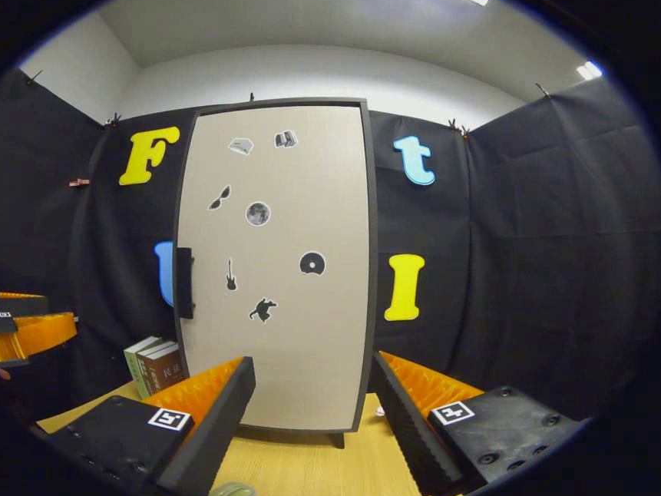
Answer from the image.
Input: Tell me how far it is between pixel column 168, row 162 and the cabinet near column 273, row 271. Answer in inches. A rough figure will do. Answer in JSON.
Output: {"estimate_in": 33}
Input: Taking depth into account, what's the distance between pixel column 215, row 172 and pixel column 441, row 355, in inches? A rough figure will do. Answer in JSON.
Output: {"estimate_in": 47}
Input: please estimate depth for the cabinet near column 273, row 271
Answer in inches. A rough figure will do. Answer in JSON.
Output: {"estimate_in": 16}
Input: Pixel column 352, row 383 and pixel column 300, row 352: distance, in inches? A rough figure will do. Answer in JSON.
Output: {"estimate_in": 5}
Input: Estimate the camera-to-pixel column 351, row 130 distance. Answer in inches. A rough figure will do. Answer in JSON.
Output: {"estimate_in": 17}
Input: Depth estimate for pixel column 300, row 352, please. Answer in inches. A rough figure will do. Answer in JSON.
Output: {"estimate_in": 15}
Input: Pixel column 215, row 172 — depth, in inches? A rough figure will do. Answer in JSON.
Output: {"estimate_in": 16}
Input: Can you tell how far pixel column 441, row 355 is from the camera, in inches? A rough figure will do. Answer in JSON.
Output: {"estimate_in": 38}
